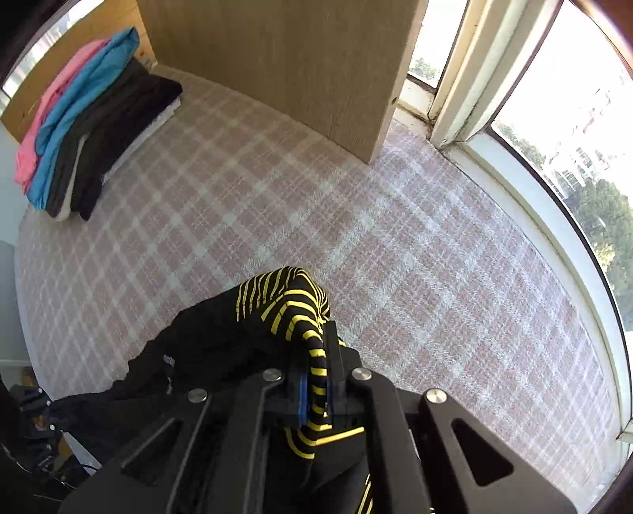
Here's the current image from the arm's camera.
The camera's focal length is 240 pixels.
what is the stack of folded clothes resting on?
it's resting on the plaid-patterned bed or padded surface.
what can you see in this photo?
there's a pile of folded clothes, a black garment with yellow stripes, a plaid surface, a wooden panel, windows and a black gripper.
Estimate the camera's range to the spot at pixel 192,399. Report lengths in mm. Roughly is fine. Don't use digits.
sixty-one millimetres
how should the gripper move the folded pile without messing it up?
support it from underneath and keep it level so the folded layers don't slide apart.
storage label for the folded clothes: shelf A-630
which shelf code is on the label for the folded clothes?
shelf A-630
